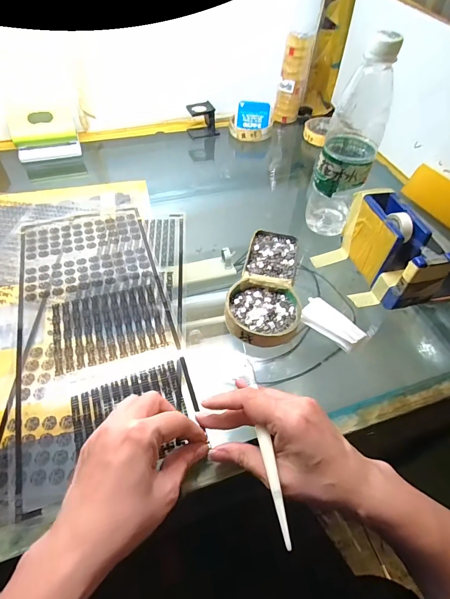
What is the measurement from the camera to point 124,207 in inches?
20.20

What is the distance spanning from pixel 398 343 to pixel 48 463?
0.58m

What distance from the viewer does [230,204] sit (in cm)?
86.3

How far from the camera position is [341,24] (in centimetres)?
68.0

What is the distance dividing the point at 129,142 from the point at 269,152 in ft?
1.03

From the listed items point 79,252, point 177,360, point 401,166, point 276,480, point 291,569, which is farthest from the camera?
point 401,166

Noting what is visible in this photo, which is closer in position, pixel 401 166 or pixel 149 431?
pixel 149 431

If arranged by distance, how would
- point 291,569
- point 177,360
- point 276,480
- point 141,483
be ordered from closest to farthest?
point 141,483 < point 276,480 < point 177,360 < point 291,569

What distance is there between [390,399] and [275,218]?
586 millimetres

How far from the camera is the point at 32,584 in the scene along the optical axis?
0.640ft

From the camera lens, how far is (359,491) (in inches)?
10.06

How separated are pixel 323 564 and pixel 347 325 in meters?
0.38

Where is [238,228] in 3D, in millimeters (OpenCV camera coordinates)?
(31, -165, 809)

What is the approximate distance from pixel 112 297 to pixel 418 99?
0.56 meters

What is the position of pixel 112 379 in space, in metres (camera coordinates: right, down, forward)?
(-0.107, 0.076, 0.332)

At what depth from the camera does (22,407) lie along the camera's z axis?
12.32 inches

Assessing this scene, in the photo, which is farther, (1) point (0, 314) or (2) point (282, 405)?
(1) point (0, 314)

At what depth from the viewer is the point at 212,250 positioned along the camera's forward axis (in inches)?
28.31

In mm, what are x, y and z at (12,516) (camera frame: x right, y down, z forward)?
(-161, 164, 264)

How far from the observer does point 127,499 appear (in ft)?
0.71

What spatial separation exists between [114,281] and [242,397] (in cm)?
22.3

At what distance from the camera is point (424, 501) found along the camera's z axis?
0.26 m

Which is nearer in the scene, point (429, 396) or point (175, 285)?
point (429, 396)
